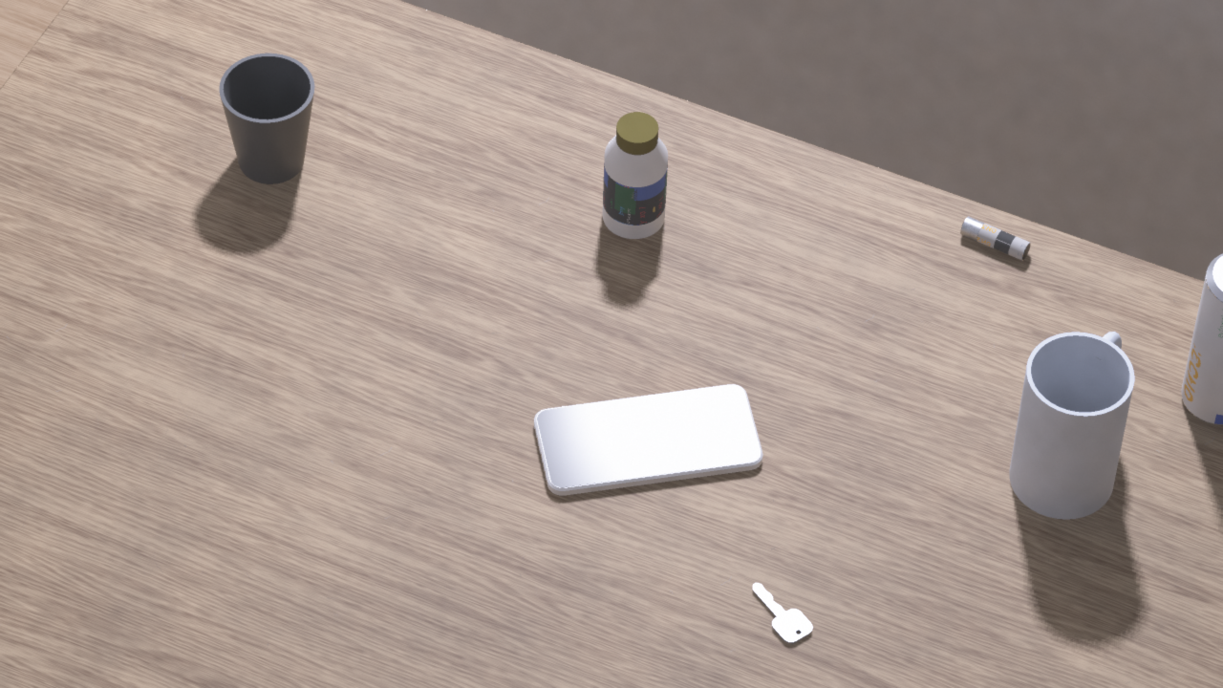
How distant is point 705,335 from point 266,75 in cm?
37.7

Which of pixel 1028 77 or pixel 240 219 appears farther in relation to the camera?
pixel 1028 77

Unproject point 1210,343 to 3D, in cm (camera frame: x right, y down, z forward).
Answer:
(41.0, 0.0, 273.5)

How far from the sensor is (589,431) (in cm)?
276.9

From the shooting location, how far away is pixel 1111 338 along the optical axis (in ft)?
8.911

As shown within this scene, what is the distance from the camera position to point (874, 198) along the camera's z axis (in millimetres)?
2924

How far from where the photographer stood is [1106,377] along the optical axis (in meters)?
2.716

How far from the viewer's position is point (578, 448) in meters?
2.759

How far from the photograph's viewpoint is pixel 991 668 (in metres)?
2.660

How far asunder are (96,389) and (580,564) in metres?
0.369

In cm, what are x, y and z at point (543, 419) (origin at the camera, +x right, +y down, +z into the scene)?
(-4.7, 5.2, 277.5)

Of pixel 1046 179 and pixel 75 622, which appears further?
pixel 1046 179

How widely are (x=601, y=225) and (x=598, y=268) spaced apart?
42 millimetres

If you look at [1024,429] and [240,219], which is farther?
[240,219]

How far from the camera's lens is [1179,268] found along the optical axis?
3.420 metres

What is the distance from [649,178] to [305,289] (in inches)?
10.17

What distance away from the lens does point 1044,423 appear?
2674mm

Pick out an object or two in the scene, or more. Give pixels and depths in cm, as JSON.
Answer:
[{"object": "cup", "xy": [268, 115], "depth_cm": 293.1}, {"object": "bottle", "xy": [634, 178], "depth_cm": 284.3}]
